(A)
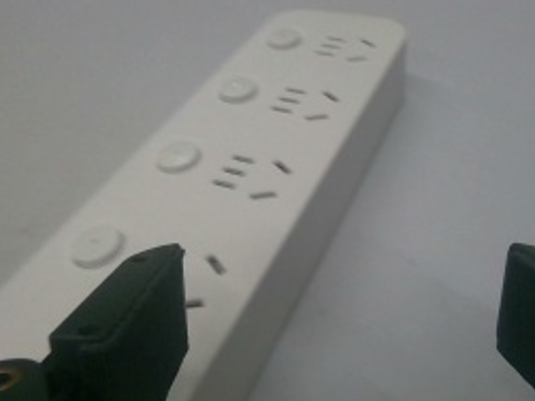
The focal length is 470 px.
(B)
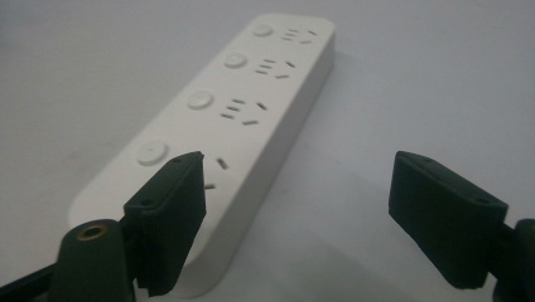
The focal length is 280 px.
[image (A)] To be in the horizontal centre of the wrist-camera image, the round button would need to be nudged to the right.
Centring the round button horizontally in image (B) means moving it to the right.
